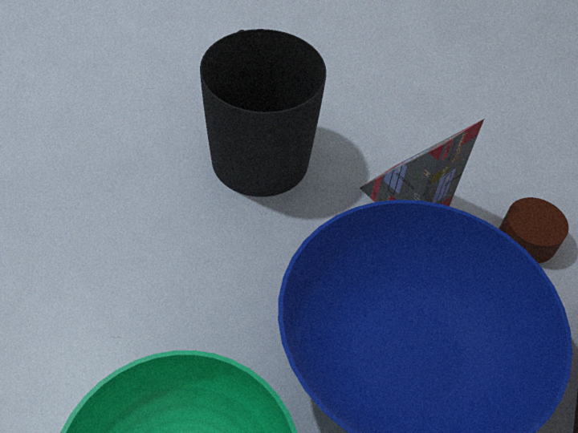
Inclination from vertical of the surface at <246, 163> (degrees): 3
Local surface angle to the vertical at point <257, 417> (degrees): 35
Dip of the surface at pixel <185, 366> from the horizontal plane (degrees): 71
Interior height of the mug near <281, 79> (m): 0.09
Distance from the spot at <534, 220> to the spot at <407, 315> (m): 0.13
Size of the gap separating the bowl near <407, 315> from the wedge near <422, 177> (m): 0.01
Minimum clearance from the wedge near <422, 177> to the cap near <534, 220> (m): 0.04
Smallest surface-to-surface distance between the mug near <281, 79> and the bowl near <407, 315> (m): 0.07
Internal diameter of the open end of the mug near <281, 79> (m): 0.09
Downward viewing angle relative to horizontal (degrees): 53
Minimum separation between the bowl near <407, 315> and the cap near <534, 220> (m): 0.04
